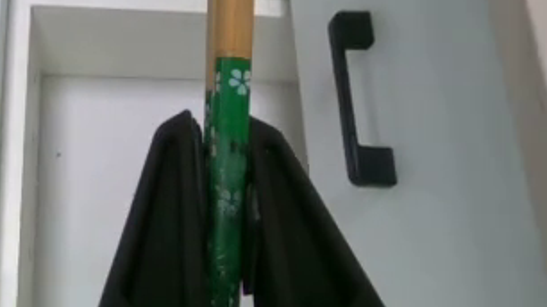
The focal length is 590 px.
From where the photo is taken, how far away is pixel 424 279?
0.965 ft

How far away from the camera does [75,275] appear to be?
1.680ft

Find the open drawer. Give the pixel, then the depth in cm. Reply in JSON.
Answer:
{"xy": [88, 213], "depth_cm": 53.1}

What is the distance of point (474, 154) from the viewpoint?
0.855ft

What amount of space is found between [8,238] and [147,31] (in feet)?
0.716

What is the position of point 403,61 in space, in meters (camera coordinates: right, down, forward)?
(0.065, -0.048, 0.318)

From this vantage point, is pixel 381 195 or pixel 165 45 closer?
pixel 381 195

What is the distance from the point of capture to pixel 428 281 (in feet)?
0.955

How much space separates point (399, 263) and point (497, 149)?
3.69 inches

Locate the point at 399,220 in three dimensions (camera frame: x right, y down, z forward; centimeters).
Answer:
(6.3, 3.5, 31.7)

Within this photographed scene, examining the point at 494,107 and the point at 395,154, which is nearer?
the point at 494,107

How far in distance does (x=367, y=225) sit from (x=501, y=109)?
126 mm

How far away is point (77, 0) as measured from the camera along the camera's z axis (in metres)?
0.450

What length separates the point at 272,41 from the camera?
0.545 meters

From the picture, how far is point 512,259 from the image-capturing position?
23.8cm

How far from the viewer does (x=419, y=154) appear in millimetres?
302

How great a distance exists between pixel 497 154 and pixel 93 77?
16.77 inches

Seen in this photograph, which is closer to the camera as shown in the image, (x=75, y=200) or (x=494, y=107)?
(x=494, y=107)
